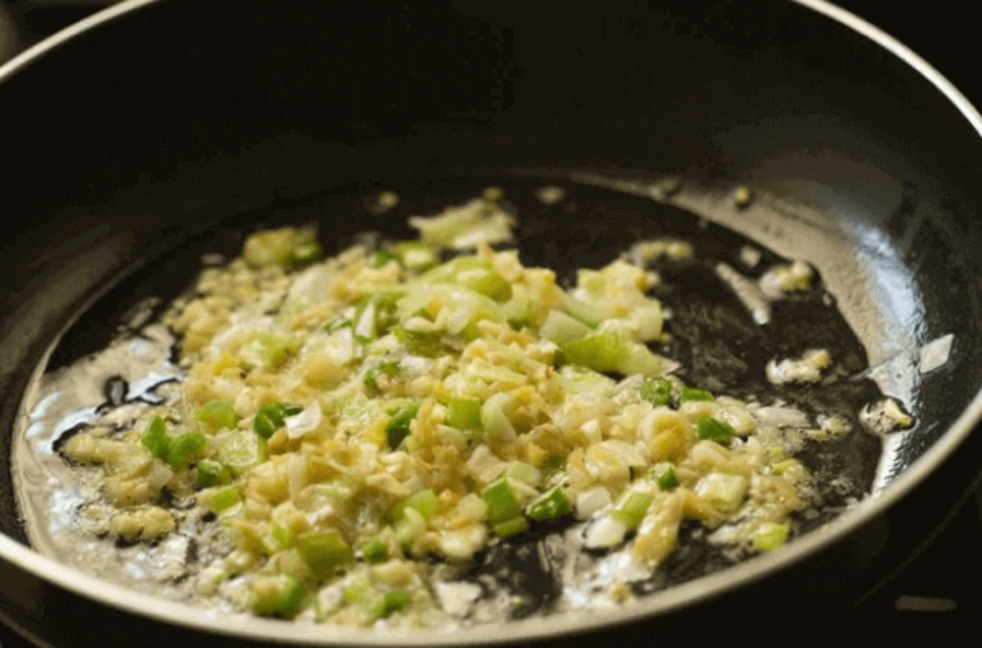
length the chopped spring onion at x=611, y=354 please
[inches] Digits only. 0.9
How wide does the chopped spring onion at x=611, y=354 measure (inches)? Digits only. 0.4
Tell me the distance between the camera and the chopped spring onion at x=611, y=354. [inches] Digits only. 15.4
